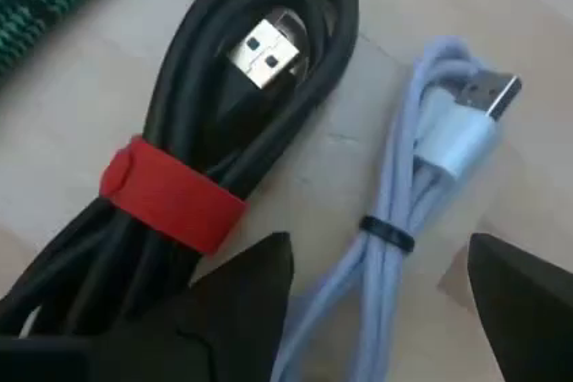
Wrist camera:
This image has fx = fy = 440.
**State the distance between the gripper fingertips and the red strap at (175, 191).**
5.0cm

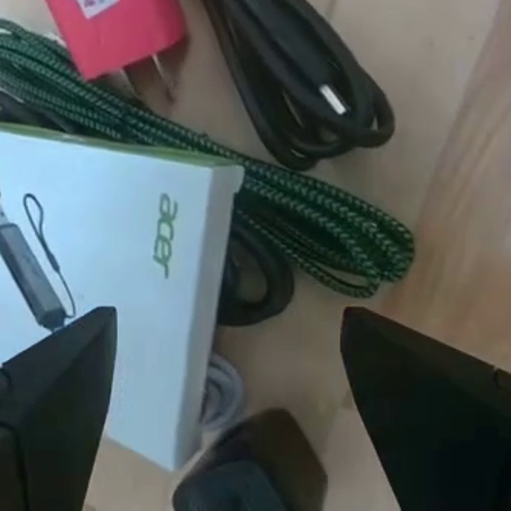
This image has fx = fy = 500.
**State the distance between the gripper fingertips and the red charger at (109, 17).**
9.6cm

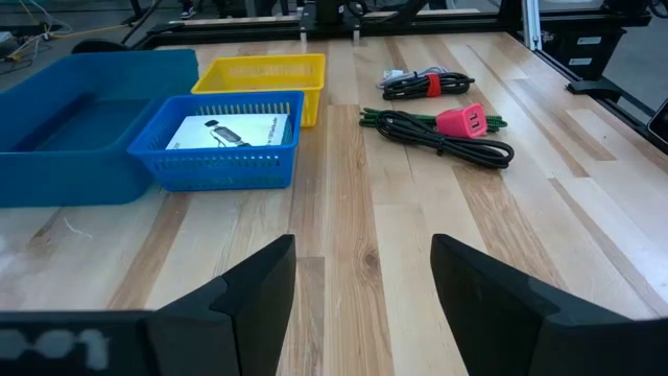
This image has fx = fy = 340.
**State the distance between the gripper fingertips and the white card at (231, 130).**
29.0cm

